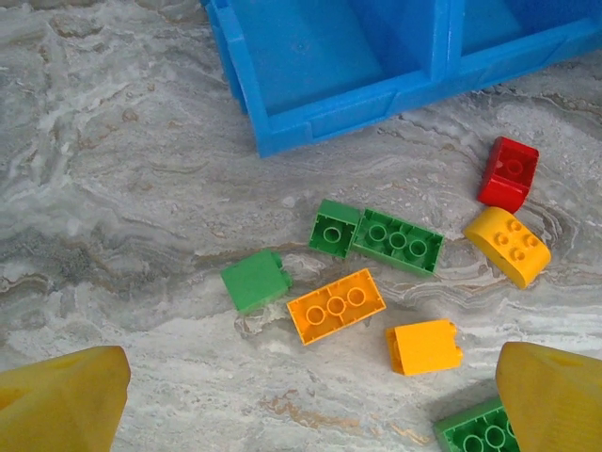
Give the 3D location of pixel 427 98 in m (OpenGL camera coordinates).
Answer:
(0.102, 0.107, -0.307)

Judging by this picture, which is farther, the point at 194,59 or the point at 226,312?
the point at 194,59

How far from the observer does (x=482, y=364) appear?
0.891 feet

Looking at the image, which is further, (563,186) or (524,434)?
(563,186)

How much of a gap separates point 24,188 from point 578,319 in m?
0.462

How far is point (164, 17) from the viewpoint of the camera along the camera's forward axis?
36.7 centimetres

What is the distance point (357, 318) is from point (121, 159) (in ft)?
0.784

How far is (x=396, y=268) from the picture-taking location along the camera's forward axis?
0.960 feet

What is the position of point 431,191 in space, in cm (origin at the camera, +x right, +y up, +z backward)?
(10.7, 3.0, -31.3)

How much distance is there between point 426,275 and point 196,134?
23.0cm

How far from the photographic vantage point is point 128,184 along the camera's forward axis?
0.312 m

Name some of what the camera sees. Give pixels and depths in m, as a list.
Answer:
- orange brick (337, 306): 0.265 m

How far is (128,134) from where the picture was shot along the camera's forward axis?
326 mm

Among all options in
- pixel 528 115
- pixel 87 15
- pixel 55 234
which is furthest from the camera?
pixel 87 15

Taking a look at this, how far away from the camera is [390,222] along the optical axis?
28.5 cm

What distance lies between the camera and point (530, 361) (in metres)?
0.080

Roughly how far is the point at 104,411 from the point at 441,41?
0.933 ft

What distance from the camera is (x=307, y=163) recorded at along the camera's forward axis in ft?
1.049
